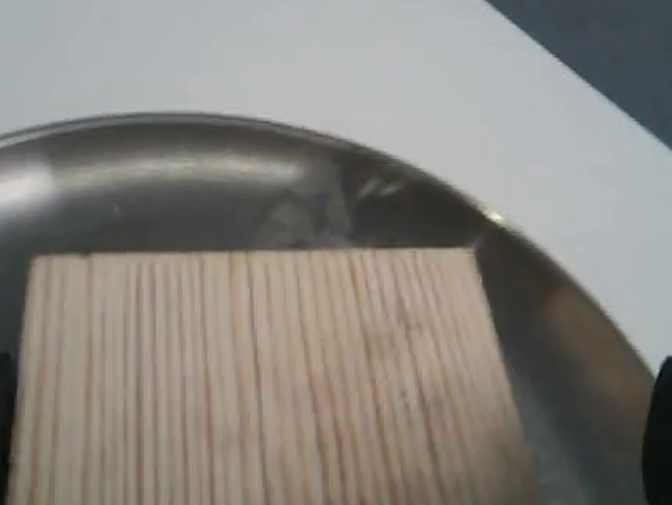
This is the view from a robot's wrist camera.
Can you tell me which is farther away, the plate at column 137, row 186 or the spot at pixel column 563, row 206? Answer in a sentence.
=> The more distant is the spot at pixel column 563, row 206.
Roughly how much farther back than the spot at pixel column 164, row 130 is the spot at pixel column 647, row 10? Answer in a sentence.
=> The spot at pixel column 647, row 10 is farther by 19.2 inches.
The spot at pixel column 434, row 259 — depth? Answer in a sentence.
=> The spot at pixel column 434, row 259 sits about 5.7 inches away.
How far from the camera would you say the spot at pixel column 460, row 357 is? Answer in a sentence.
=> It's 5.2 inches away.
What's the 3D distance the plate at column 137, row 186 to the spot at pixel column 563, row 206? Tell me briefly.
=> Around 5.8 inches.
